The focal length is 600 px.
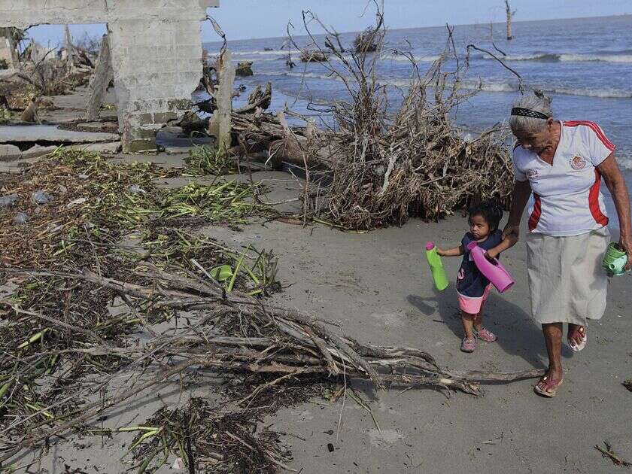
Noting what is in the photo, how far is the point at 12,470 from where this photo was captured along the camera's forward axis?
2.74 meters

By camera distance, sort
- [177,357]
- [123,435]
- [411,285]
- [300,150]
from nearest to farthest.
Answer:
[123,435], [177,357], [411,285], [300,150]

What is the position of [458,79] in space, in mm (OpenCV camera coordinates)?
(1462, -1614, 6107)

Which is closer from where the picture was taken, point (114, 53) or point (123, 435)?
point (123, 435)

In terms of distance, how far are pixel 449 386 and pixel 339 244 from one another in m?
2.61

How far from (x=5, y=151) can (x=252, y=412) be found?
8586 mm

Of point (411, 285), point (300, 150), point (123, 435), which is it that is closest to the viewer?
point (123, 435)

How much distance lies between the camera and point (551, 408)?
3.24 metres

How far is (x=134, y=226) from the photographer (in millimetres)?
5932

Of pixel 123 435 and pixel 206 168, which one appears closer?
pixel 123 435

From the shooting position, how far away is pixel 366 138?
6181mm

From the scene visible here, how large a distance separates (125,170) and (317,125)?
2.76 metres

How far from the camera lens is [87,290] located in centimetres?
437

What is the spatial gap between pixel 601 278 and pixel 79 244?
13.8 feet

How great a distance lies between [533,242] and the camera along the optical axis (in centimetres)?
333

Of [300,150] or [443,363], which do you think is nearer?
[443,363]

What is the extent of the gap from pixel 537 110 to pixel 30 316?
11.0 ft

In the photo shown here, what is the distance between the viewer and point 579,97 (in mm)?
17272

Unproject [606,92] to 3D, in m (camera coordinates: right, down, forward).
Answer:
(8.48, -4.22, 17.28)

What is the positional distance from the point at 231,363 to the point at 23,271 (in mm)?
1472

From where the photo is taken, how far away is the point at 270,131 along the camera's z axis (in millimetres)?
8964

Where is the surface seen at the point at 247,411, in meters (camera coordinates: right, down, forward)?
(-0.35, 0.89, 3.07)

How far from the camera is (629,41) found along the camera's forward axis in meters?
35.4
